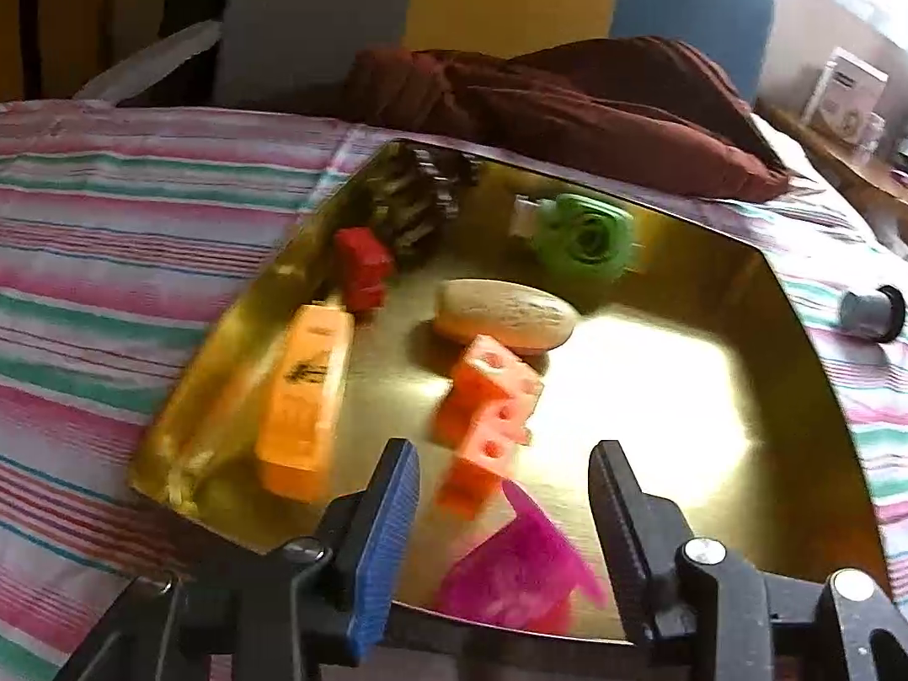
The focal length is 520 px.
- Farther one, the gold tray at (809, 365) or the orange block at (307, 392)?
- The gold tray.
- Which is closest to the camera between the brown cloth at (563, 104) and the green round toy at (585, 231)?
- The green round toy.
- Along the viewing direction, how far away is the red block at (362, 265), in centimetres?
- 24.0 centimetres.
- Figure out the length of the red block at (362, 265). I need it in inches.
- 1.7 inches.
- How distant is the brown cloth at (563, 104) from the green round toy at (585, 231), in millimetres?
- 225 millimetres.
